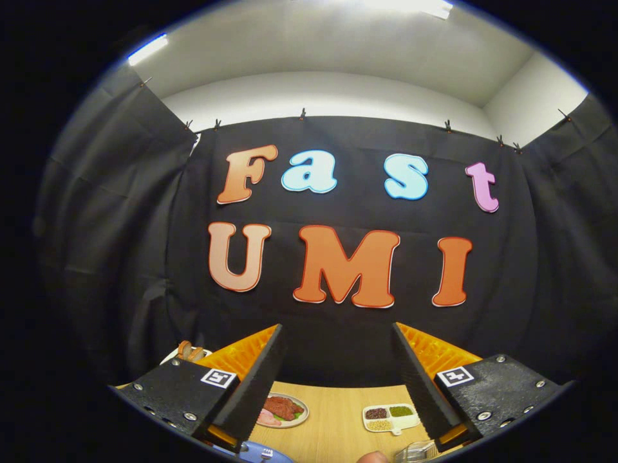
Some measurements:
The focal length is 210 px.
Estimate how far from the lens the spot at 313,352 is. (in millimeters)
Roughly 642 millimeters.
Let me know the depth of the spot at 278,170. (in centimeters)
Roughly 81 centimeters.
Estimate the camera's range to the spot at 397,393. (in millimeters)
Roughly 446 millimeters.
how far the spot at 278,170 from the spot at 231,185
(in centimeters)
Roughly 21 centimeters.
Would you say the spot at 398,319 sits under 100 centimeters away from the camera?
Yes.
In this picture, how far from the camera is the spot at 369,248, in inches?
Roughly 27 inches.
